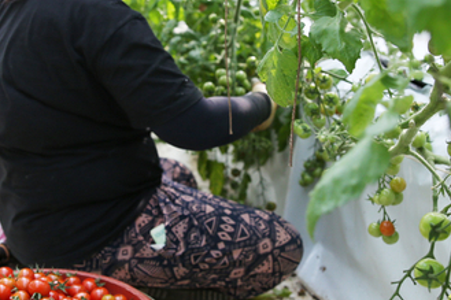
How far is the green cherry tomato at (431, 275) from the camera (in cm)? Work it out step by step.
Edge pixels: (413, 273), (445, 273)
Physical size ≈ 3.9 cm
Apparent size = 445 − 413 = 32 px
Focal length ≈ 560 px
Depth = focal length × physical size / apparent size = 560 × 3.9 / 32 = 68.2 cm
